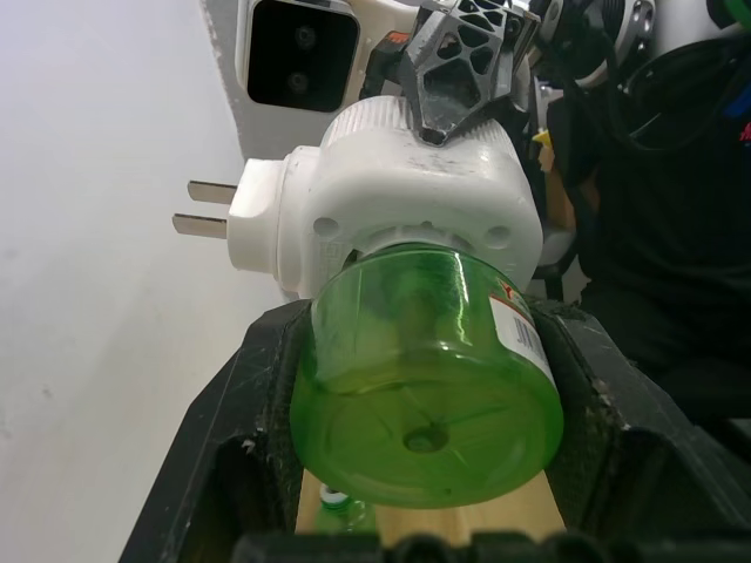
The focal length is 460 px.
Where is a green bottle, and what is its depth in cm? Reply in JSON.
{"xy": [426, 407], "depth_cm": 7.1}
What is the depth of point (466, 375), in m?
0.066
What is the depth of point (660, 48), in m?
0.280
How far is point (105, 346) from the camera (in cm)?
29.9
